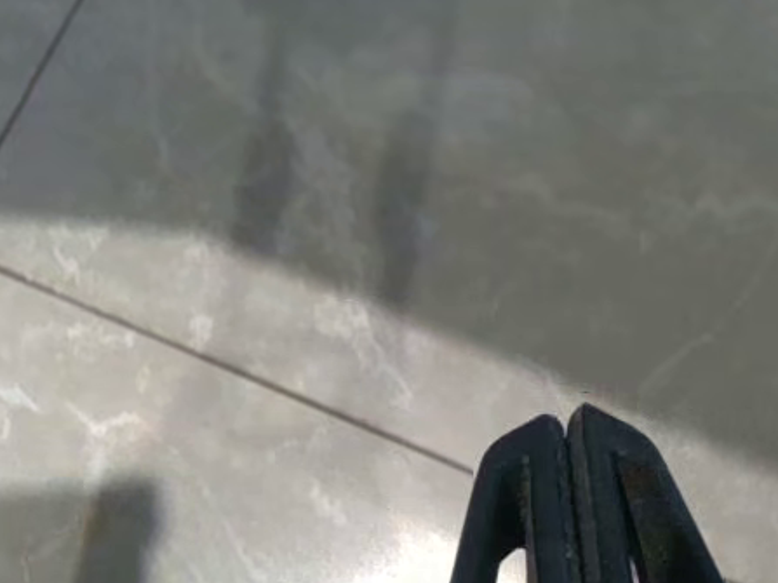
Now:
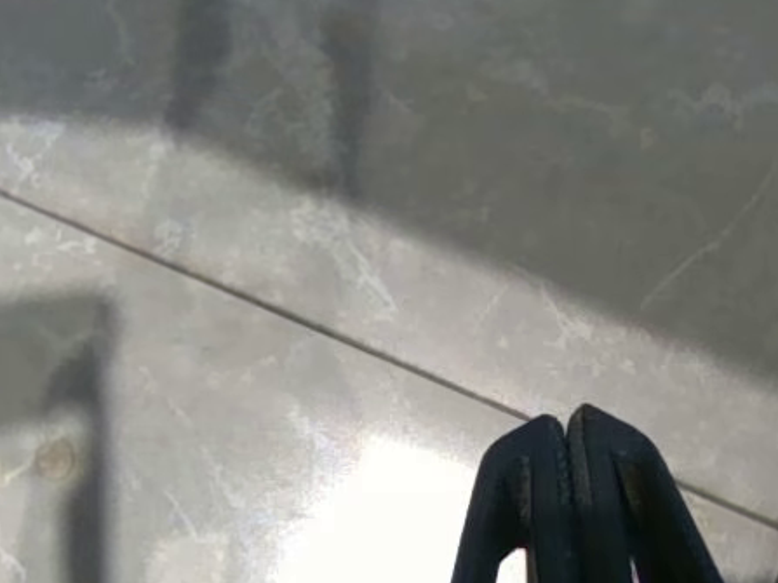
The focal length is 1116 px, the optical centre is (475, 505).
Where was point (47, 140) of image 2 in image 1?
[92, 243]
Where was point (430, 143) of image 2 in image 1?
[445, 245]
